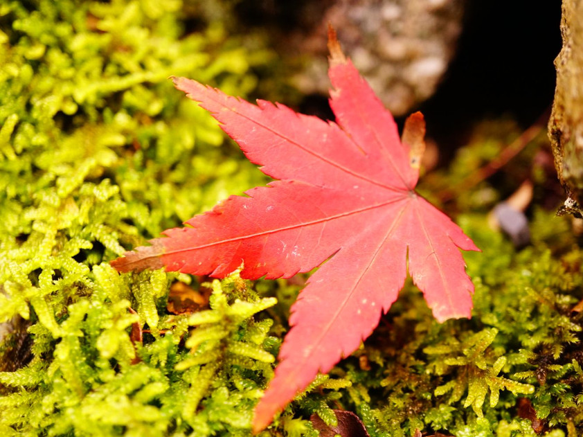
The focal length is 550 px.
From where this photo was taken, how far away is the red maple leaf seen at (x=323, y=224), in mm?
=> approximately 92 mm
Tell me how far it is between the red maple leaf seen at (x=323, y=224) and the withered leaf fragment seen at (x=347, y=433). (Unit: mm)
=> approximately 36 mm
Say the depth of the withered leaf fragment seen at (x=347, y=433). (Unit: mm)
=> approximately 94 mm
